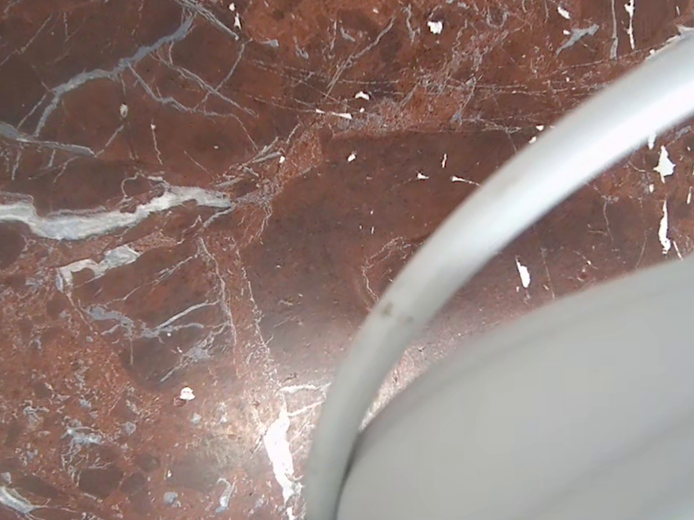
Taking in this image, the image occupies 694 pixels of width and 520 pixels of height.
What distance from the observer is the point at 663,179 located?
258 mm

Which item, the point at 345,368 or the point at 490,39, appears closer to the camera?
the point at 345,368

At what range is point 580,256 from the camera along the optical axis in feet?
0.844

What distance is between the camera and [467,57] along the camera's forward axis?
23.7cm

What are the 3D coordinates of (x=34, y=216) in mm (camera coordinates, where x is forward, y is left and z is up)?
(221, 133, 17)

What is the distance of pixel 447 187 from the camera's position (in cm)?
24.4

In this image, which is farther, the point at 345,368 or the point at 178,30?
the point at 178,30

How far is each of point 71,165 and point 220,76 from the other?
0.073 m

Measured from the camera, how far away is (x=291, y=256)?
0.782ft

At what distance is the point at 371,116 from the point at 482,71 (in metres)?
0.054

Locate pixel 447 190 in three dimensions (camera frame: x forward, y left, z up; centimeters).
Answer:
(24.4, -4.6, 3.0)

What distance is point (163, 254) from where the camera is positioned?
0.231 metres

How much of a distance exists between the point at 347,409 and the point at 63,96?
0.201 meters

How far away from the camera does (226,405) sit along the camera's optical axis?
24.4cm

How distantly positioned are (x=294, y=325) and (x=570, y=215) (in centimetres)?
13.9

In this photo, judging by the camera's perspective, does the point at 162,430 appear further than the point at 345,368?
Yes

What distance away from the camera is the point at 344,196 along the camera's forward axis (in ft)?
0.780
